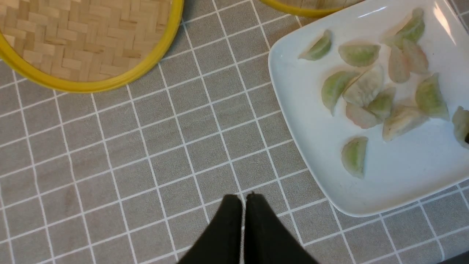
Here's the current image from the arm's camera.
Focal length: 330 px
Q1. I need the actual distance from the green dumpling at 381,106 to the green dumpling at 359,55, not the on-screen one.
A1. Around 6.9 cm

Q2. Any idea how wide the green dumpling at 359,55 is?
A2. Around 2.6 cm

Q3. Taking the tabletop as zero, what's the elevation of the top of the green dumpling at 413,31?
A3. Around 2.7 cm

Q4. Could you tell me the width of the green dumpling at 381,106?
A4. Around 2.2 cm

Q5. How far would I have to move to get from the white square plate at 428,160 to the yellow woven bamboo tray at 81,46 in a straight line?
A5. Around 44.9 cm

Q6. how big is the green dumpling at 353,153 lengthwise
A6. Around 4.3 cm

